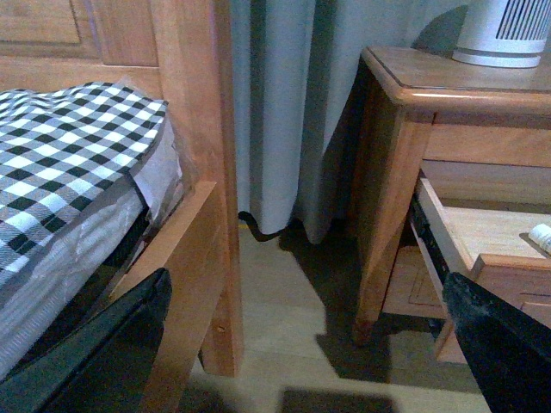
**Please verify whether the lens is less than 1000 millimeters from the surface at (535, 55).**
yes

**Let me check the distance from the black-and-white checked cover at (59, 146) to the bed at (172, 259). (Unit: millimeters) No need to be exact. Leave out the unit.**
118

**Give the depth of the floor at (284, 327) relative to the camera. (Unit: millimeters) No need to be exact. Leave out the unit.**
707

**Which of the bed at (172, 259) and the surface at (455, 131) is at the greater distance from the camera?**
surface at (455, 131)

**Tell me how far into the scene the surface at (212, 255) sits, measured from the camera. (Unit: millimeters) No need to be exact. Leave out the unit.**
393

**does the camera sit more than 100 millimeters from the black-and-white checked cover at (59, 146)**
yes

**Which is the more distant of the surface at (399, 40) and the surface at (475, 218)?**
surface at (399, 40)

